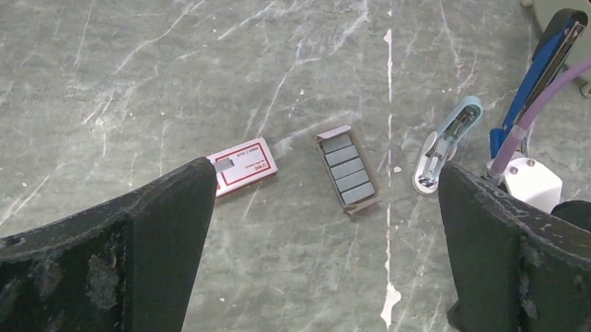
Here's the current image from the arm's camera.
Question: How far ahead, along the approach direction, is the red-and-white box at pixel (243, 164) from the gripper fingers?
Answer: About 12.9cm

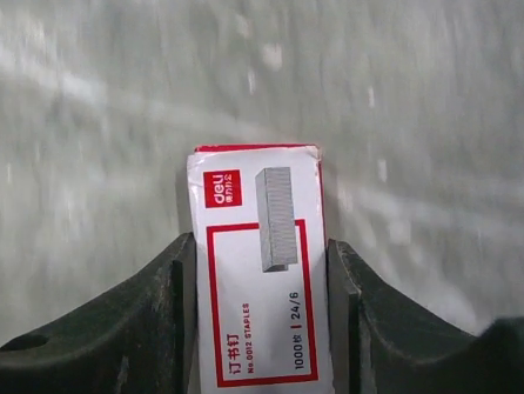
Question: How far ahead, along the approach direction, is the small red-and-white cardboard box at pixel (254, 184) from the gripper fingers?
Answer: About 1.0cm

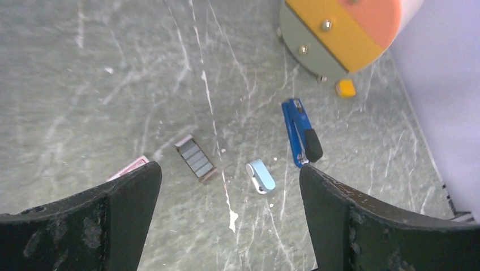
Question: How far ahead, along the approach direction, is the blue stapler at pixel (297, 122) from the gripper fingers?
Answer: About 26.9cm

